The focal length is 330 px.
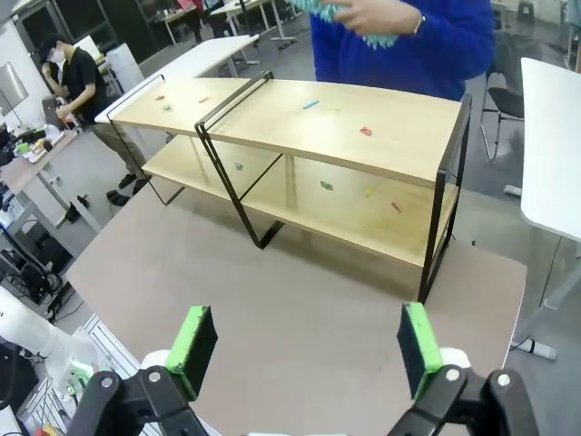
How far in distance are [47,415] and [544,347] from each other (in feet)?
6.480

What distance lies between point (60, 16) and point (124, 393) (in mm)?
6986

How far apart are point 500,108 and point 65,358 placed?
2397mm

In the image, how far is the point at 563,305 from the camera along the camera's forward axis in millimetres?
1189

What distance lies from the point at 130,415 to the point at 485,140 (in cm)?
246.3

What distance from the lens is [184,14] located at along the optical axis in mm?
5050

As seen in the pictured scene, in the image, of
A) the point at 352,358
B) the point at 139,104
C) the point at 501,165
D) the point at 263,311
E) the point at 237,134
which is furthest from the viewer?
the point at 501,165

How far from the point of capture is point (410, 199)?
1.848 ft

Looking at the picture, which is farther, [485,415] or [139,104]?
[139,104]

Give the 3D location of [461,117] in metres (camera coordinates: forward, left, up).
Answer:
(0.402, -0.241, 0.152)

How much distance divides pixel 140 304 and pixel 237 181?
40.8cm

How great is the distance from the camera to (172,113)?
635mm

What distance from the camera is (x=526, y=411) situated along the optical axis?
2.51 inches

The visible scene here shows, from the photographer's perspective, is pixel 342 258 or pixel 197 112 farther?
pixel 342 258

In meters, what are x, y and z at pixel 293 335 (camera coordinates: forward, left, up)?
(0.627, -0.007, -0.219)

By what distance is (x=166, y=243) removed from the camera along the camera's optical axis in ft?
2.915

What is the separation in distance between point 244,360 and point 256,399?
0.283 ft

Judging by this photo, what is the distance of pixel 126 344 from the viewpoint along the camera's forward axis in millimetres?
698

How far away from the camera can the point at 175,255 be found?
2.783 ft

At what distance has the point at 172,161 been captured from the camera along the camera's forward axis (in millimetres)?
862

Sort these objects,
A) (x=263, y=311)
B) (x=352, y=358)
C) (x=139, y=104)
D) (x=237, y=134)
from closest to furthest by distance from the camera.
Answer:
(x=237, y=134) < (x=352, y=358) < (x=263, y=311) < (x=139, y=104)

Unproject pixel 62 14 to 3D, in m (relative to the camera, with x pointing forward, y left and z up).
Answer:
(4.062, 4.220, 3.889)
